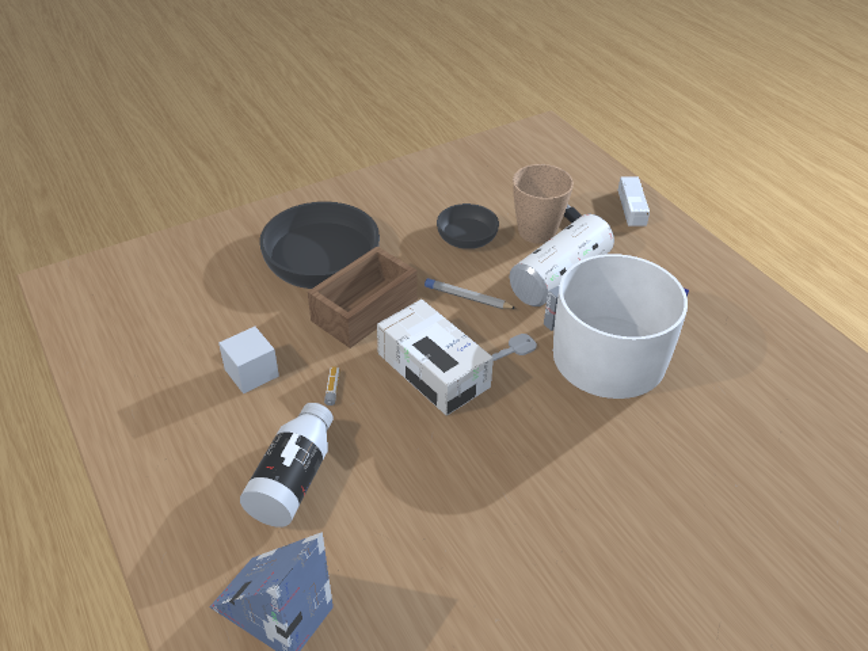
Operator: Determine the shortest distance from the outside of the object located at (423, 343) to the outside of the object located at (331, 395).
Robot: 1.8 inches
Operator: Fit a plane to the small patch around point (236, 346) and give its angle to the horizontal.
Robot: 0°
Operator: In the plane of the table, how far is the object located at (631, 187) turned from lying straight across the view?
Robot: 89°
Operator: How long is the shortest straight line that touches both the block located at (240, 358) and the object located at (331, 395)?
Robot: 2.0 inches
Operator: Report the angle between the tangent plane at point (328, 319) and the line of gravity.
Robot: 0°
